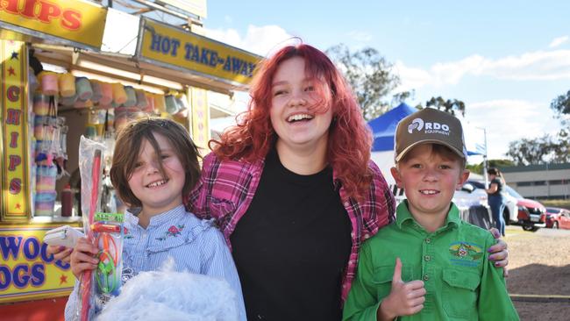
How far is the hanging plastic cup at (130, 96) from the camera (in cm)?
636.3
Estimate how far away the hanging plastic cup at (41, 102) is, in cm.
536.7
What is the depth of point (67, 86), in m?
5.523
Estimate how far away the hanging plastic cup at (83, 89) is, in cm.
573.8
